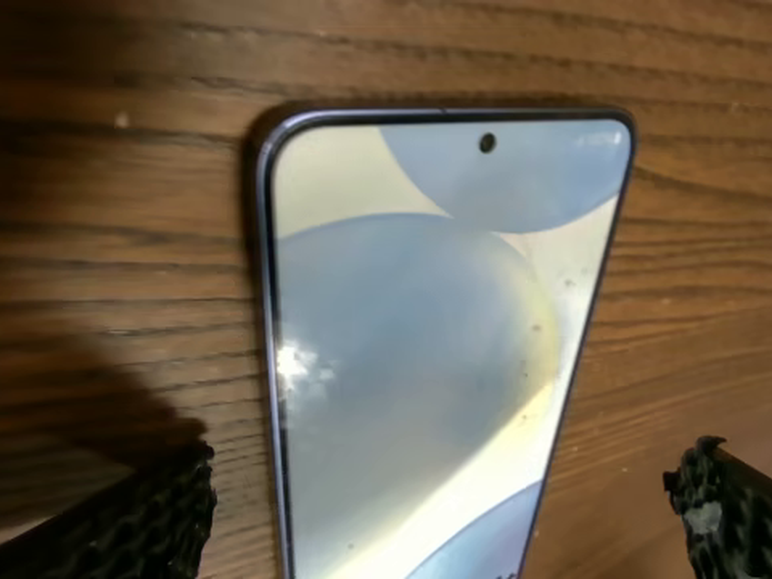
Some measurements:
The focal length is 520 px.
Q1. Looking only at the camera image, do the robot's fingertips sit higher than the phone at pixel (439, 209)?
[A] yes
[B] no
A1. B

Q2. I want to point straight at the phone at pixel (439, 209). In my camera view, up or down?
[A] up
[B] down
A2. A

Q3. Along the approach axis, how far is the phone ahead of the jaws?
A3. 17 mm

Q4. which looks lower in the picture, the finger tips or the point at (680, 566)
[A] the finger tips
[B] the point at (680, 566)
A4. B

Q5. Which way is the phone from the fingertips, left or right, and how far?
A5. 4 mm to the right

